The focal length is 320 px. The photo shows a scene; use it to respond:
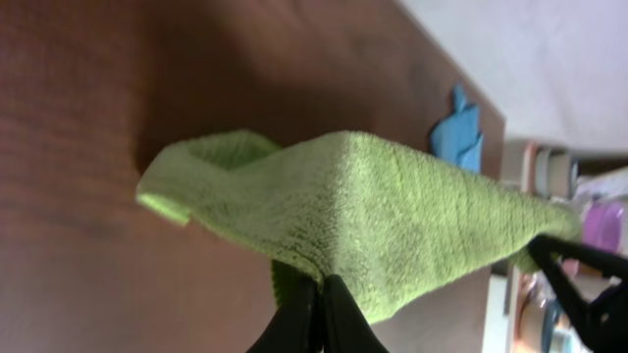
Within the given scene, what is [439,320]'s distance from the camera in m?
0.636

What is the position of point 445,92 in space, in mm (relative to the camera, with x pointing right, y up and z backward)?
(245, 160, -602)

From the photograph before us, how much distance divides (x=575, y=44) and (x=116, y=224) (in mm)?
744

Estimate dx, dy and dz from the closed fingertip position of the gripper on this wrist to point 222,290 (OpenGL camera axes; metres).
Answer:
(-0.082, -0.066, -0.185)

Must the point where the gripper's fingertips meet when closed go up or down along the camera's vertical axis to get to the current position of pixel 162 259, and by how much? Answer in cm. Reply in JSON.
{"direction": "down", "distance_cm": 2.9}

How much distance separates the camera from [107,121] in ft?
0.690

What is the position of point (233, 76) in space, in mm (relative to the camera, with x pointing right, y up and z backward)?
(-73, 87, -277)

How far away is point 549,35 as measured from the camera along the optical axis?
1.794ft

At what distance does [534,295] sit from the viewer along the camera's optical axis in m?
1.156

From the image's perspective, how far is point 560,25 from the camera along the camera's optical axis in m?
0.520

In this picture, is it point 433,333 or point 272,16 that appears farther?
point 433,333

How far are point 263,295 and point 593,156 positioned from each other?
1.417 m

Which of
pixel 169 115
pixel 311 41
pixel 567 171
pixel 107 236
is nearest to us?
pixel 107 236

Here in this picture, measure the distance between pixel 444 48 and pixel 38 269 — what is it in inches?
25.07

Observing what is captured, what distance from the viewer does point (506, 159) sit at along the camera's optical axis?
1162 millimetres

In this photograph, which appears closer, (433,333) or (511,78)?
(433,333)

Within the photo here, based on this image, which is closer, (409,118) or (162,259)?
(162,259)

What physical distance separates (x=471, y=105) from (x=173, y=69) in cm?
58.8

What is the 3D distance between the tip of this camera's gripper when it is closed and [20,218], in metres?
0.191

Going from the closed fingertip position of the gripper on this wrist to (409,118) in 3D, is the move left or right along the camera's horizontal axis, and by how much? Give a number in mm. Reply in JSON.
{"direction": "right", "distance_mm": 148}

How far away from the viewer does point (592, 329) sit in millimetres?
214

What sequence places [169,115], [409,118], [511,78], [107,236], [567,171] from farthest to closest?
[567,171] → [511,78] → [409,118] → [169,115] → [107,236]

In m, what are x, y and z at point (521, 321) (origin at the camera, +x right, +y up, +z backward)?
(0.707, -0.498, -1.089)

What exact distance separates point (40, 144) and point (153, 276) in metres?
0.114

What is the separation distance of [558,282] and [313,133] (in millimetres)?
253

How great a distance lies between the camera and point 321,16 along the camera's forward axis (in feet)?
1.151

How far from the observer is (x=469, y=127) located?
2.097 feet
